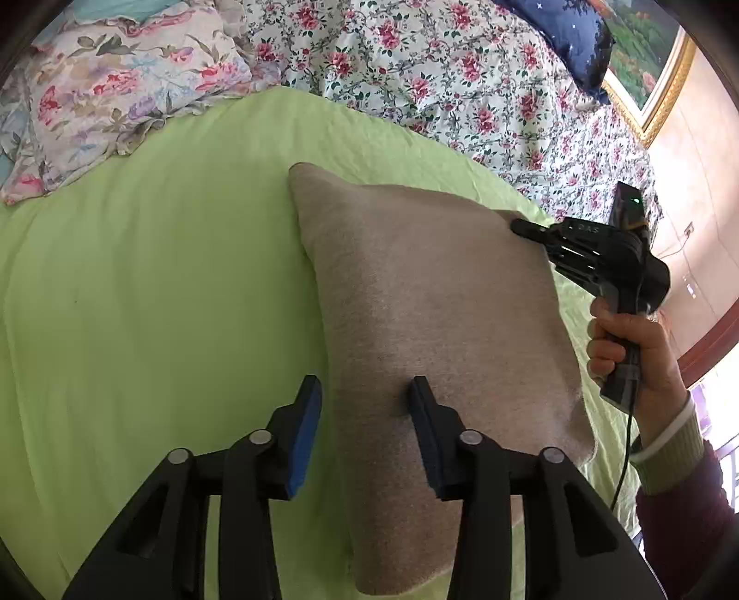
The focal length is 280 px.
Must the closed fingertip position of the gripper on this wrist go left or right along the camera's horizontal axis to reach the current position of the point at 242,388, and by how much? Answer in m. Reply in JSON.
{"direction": "left", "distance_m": 0.067}

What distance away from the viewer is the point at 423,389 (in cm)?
11.1

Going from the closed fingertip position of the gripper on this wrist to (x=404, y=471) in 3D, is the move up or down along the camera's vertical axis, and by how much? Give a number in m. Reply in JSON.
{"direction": "down", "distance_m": 0.036}

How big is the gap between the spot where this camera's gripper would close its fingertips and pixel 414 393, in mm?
27

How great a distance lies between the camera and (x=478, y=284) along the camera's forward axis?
18.1cm

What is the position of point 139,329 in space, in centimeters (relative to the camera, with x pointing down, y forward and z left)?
(1.1, 13.2, 13.6)

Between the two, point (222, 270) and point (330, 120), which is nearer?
point (222, 270)

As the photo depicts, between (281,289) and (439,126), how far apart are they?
1.510 feet

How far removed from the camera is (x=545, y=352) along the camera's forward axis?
0.17m

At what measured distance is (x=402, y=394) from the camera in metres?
0.12

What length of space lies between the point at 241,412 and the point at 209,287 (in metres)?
0.09

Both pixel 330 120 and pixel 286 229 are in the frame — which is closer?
pixel 286 229

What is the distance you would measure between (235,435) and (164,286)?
4.22 inches

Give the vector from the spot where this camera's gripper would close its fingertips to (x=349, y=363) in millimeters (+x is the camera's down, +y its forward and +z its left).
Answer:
(-9, 3, 7)

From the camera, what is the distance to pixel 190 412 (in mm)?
123

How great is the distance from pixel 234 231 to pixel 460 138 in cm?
47.5

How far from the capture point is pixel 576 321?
1.243ft

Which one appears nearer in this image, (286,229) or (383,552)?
(383,552)

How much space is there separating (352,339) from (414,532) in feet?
0.32

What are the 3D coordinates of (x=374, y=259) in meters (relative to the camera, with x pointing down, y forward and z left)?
(-0.029, 0.161, -0.006)

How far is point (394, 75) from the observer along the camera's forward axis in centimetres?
35.1

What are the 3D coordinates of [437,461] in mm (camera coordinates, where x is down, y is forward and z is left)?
(44, 74, -21)

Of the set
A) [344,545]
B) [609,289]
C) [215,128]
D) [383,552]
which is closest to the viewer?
[383,552]

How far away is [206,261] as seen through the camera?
0.18 metres

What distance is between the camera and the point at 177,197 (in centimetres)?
19.8

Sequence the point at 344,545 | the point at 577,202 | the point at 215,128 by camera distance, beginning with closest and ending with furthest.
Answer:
1. the point at 344,545
2. the point at 215,128
3. the point at 577,202

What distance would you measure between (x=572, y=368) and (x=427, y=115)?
48.4 cm
